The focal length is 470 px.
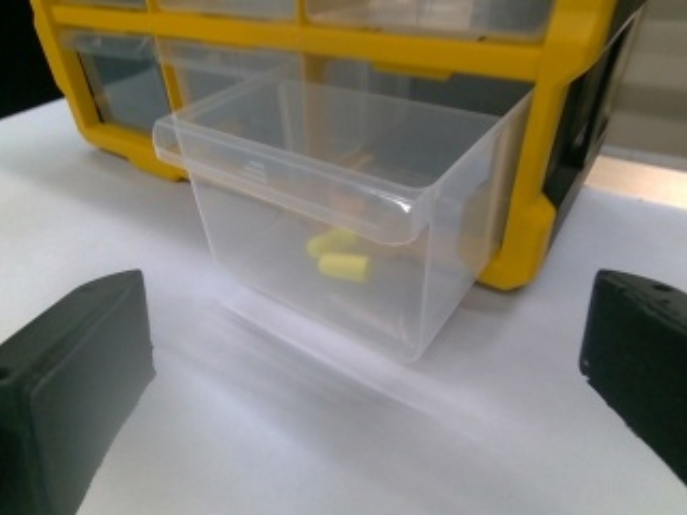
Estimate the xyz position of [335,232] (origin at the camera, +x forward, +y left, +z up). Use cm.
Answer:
(16.5, 0.3, 0.9)

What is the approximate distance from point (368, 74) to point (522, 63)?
0.250ft

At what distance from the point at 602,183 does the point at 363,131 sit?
19.7 cm

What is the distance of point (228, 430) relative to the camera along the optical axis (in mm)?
186

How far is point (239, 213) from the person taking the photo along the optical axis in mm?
192

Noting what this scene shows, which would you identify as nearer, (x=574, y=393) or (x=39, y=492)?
(x=39, y=492)

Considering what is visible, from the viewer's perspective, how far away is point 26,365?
5.9cm

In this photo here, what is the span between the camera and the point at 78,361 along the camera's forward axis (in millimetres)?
67

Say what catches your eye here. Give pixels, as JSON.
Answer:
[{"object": "clear plastic drawer", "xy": [342, 202]}]

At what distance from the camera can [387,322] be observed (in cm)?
17.7

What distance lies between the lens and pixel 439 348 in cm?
21.6

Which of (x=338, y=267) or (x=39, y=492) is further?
(x=338, y=267)

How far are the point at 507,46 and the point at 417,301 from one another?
0.346 feet

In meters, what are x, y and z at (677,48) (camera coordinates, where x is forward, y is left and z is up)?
(1.150, -0.802, 0.504)

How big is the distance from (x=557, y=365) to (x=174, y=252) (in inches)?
8.53

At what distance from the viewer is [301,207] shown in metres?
0.148

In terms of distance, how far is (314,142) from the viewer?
246 mm

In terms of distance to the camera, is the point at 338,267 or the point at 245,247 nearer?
the point at 338,267
